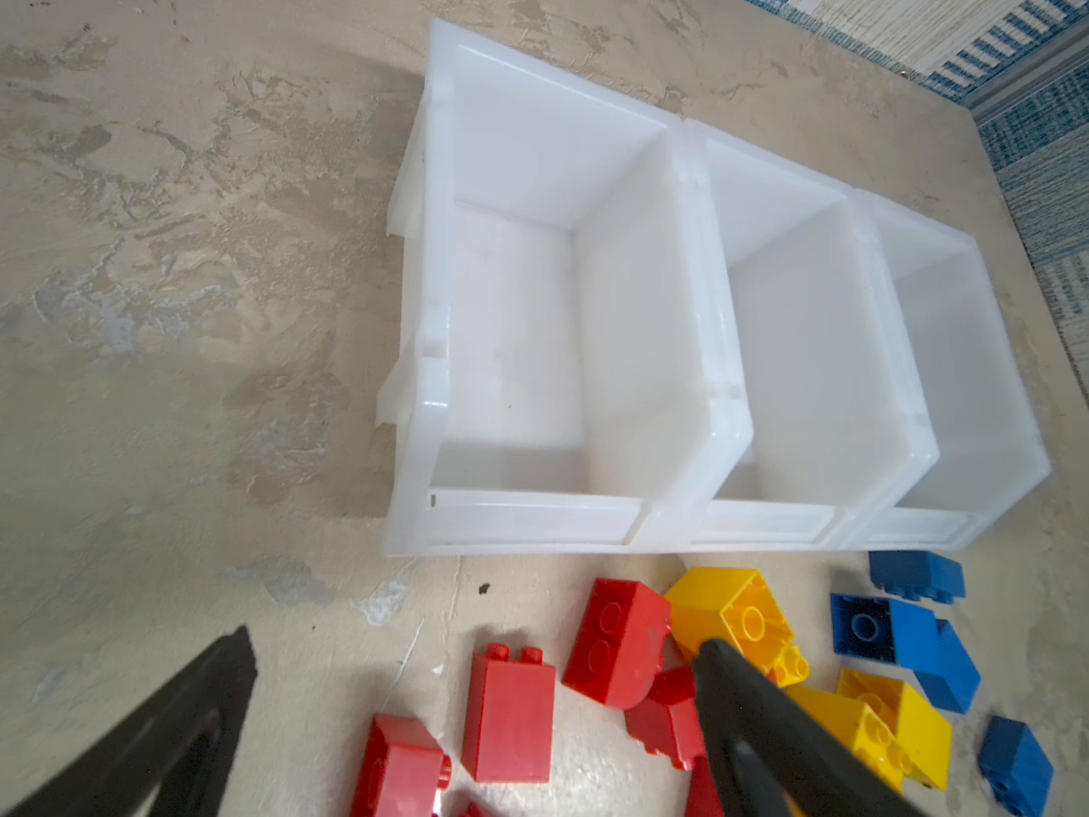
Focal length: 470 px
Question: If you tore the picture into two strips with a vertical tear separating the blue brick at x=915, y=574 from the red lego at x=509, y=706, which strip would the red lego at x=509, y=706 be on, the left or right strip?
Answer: left

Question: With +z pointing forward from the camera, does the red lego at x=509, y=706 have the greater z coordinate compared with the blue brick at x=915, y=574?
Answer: no

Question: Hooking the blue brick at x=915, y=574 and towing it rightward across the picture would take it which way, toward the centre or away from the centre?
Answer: away from the centre

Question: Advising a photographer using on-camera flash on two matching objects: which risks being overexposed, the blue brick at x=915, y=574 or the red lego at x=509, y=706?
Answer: the red lego

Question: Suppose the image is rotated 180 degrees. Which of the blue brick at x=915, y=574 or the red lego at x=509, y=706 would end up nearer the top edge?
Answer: the red lego

